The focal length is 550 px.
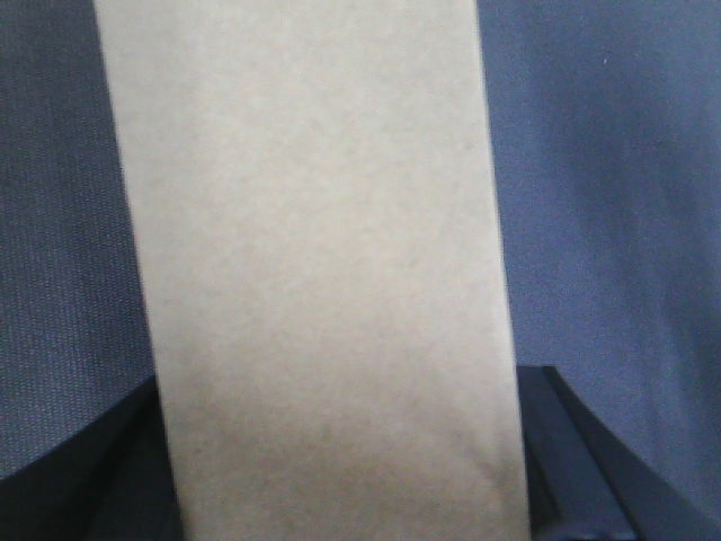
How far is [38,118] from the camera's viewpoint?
27.0cm

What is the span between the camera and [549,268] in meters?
0.393

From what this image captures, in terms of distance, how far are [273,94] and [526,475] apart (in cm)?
6.4

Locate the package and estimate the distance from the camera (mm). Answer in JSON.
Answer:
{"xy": [321, 258], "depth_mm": 79}

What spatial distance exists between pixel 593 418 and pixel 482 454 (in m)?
0.018

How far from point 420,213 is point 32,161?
24.9 cm

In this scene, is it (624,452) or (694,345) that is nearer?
(624,452)

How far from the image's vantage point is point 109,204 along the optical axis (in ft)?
0.915

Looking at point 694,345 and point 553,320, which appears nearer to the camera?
point 553,320

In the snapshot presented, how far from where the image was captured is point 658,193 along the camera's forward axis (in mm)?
448

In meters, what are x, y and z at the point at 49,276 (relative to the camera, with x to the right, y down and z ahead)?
(-0.141, 0.015, 0.265)

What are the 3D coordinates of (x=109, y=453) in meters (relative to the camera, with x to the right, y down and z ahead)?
(-0.031, 0.028, 0.074)

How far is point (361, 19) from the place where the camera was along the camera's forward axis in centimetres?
7.9

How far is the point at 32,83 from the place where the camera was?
0.888ft

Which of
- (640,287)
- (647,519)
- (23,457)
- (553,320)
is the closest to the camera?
(647,519)

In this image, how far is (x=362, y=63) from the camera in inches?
3.13

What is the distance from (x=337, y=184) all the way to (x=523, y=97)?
0.357m

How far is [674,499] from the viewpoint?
0.206ft
